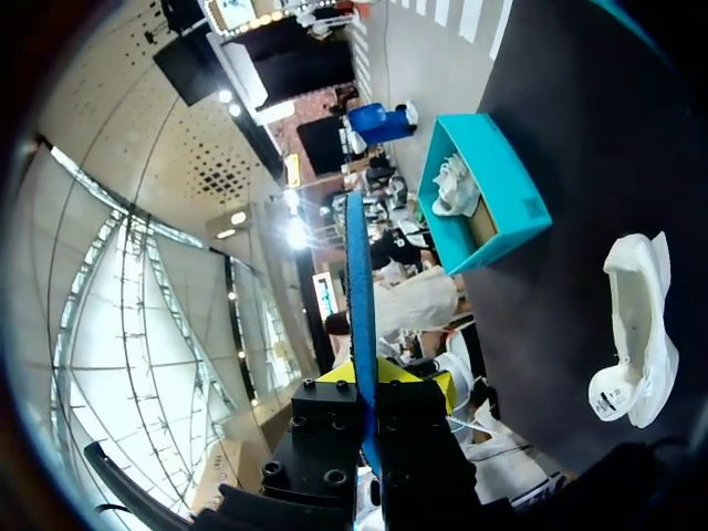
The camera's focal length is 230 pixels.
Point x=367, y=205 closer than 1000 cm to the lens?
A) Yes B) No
A

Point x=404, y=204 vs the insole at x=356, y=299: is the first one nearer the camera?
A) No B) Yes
A

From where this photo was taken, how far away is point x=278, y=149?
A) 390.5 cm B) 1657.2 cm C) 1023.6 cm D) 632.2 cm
D

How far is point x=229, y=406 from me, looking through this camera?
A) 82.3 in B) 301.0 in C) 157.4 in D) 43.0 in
C

